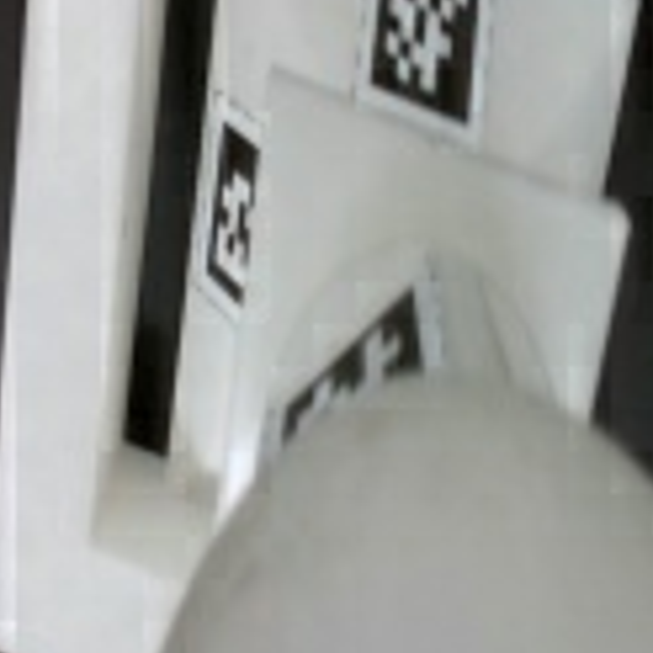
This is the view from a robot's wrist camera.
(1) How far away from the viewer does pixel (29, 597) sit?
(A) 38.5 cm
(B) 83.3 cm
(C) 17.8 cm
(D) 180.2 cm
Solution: C
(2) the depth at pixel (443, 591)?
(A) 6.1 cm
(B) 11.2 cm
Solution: A
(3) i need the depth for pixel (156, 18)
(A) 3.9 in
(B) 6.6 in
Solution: B
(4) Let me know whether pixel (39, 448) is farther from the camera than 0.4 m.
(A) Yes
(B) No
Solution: B
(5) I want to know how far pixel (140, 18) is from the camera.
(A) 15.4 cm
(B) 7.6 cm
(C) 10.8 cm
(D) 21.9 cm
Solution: A
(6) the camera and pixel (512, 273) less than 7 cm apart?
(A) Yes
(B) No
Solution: B
